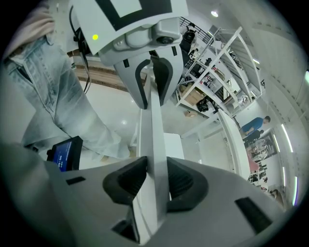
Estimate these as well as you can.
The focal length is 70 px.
Using depth, how far is the backrest located at (155, 130) from the surface at (216, 104)?
[A] 556 cm
[B] 320 cm
B
Depth to the surface at (215, 111), please.
[A] 79 cm
[B] 128 cm
[C] 207 cm
C
How far off is the surface at (180, 118) from the surface at (139, 67)?
[A] 153 cm
[B] 305 cm
A
Estimate depth: the backrest located at (155, 130).
[A] 11 cm
[B] 21 cm
A
